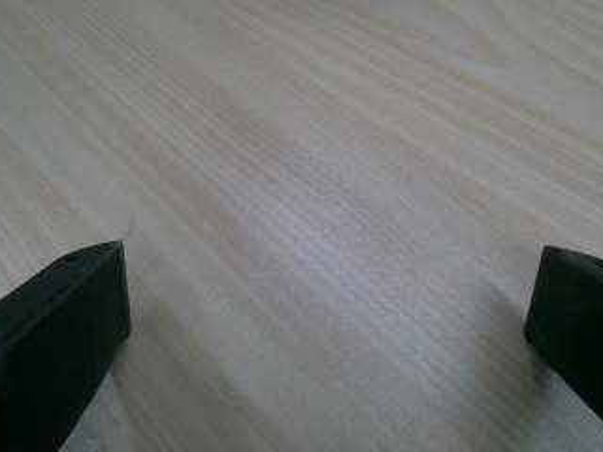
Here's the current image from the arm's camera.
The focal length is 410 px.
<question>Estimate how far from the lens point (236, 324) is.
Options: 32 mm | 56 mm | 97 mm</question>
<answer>97 mm</answer>
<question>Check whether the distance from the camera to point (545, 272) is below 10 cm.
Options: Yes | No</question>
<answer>Yes</answer>
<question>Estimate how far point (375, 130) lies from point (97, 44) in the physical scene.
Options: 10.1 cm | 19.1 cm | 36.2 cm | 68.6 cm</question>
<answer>10.1 cm</answer>
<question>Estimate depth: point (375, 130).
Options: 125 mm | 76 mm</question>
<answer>125 mm</answer>
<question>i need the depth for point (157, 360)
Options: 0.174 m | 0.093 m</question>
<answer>0.093 m</answer>
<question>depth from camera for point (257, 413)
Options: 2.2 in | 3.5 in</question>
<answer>3.5 in</answer>
